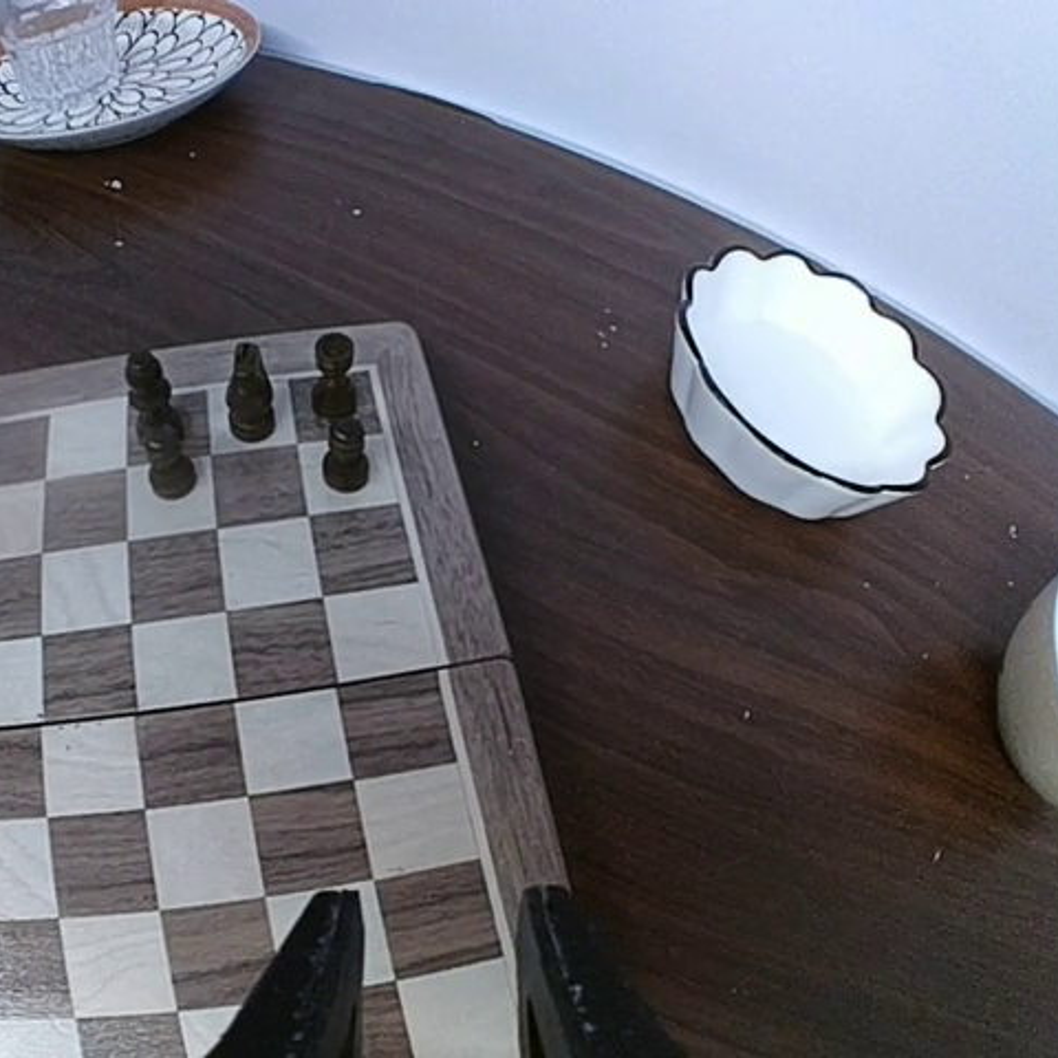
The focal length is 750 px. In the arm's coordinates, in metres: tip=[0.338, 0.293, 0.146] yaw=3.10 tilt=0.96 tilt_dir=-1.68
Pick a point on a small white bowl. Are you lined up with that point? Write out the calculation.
Small white bowl: pixel (803, 391)
Spot straight below the gripper: (402, 928)
Offset right in the picture: about 0.192 m
Offset up in the picture: about 0.222 m
Picture right, in the arm's axes = (cos(yaw), sin(yaw)) = (cos(3.10), sin(3.10)) = (-0.999, 0.042)
Picture up, in the arm's axes = (-sin(yaw), cos(yaw)) = (-0.042, -0.999)
Move = offset right * picture right + offset up * picture up = 0.192 * (-0.999, 0.042) + 0.222 * (-0.042, -0.999) = (-0.201, -0.214) m
Target = tip + move = (0.338, 0.293) + (-0.201, -0.214) = (0.137, 0.079) m
Distance to move = sqrt((-0.201)^2 + (-0.214)^2) = 0.294 m
Lined up (within 0.02 m)? 0.294 >= 0.02, so no
